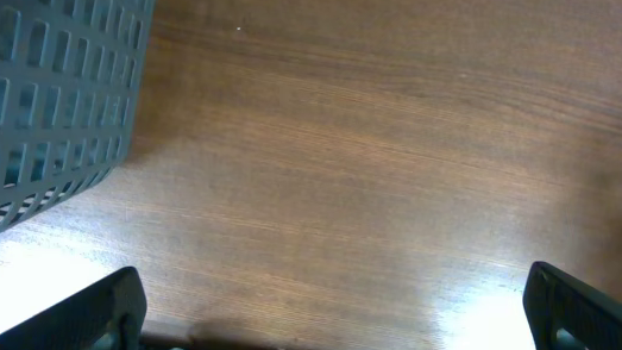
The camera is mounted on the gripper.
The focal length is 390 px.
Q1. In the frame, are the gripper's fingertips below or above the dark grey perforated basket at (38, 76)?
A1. In the frame, the gripper's fingertips are below the dark grey perforated basket at (38, 76).

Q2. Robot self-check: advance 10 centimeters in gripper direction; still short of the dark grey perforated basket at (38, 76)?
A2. Yes

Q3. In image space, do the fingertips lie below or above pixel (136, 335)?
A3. In the frame, the fingertips are above pixel (136, 335).

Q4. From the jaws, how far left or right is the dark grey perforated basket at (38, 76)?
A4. From here, 18.0 centimeters to the left.

